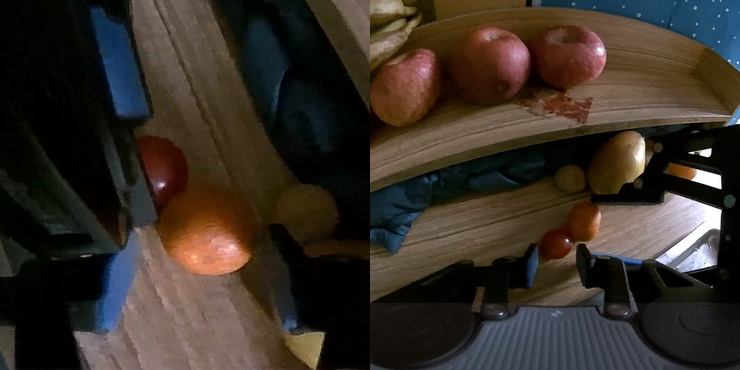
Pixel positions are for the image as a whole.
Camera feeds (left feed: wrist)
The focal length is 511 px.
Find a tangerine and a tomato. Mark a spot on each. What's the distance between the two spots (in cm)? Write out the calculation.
Tangerine: at (208, 230), depth ≈ 16.1 cm
Tomato: at (165, 165), depth ≈ 17.4 cm
Gap in the image plane ≈ 2.5 cm
Depth gap = 17.4 − 16.1 = 1.3 cm
Distance = √(gap in the image plane² + depth gap²) = √(2.5² + 1.3²) = 2.8 cm
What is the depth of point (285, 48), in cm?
21.6
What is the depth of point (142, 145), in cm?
17.8
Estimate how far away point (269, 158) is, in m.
0.216
